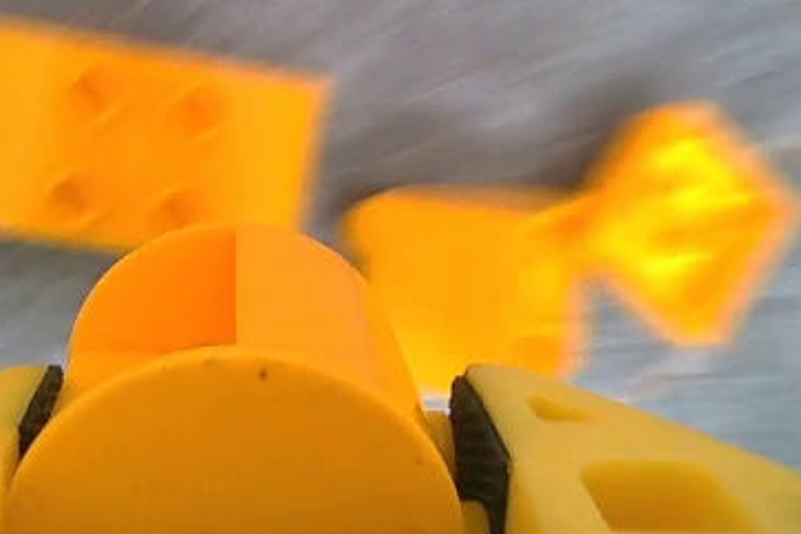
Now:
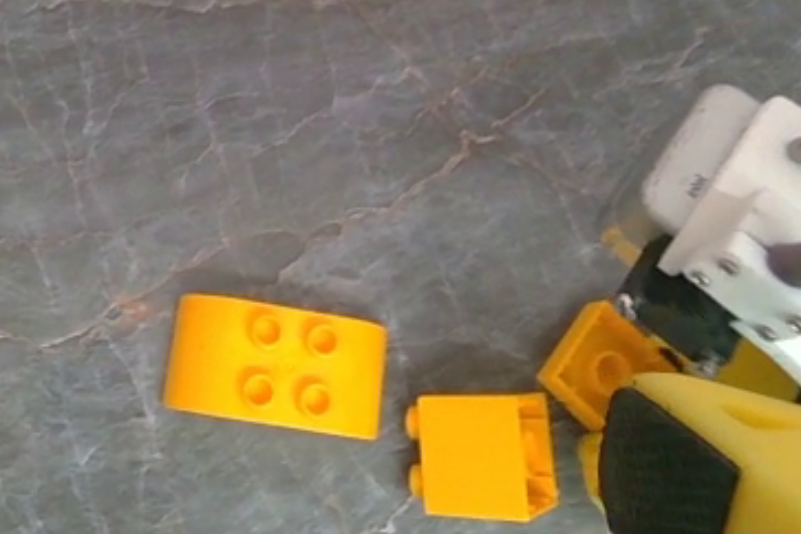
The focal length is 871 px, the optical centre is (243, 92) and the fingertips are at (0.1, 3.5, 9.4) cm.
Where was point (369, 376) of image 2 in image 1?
[281, 163]
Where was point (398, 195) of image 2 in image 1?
out of view
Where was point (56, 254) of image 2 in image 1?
out of view
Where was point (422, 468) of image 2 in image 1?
[374, 289]
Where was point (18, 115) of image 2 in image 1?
out of view
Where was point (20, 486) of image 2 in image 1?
out of view
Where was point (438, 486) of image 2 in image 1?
[395, 316]
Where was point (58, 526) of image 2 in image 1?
out of view
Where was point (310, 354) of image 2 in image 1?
[175, 134]
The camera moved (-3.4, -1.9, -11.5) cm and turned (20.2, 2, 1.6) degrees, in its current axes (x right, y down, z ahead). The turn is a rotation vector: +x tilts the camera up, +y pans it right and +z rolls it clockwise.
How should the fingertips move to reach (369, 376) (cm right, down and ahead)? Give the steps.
Same point in image 1: (281, 163)
Lens distortion: small
Corrected for the turn = (281, 163) rotated by (-20.2, -2, -1.6) degrees = (259, 494)
Parallax in y = 494 - 376 = 118 px
Pixels from centre = 494 - 92 = 402 px
Depth = (focal length · move down - pixels from centre · move ahead) / parallax = (871 · (-1.9) - 402 · (-11.5)) / 118 = (-1654.9 - (-4623)) / 118 = 2968.1 / 118 = 25.2 cm
Right of the camera = (x - centre x) · depth / focal length = (369 - 243) · 25.2 / 871 = 3.6 cm
Down from the camera = (y - centre y) · depth / focal length = (376 - 92) · 25.2 / 871 = 8.2 cm
Offset = (right, down, depth) - fingertips = (3.6, 8.2, 25.2) - (0.1, 3.5, 9.4) = (3.5, 4.7, 15.8) cm
Would the fingertips close on that exact spot? no
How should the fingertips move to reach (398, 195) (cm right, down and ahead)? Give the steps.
Same point in image 1: out of view, so can't triangulate
Depth ≈ 28.1 cm
Right of the camera = (x - centre x) · depth / focal length = (398 - 243) · 28.1 / 871 = 5.0 cm
Down from the camera = (y - centre y) · depth / focal length = (195 - 92) · 28.1 / 871 = 3.3 cm
Offset = (right, down, depth) - fingertips = (5.0, 3.3, 28.1) - (0.1, 3.5, 9.4) = (4.9, -0.2, 18.7) cm
Would the fingertips close on that exact spot? no
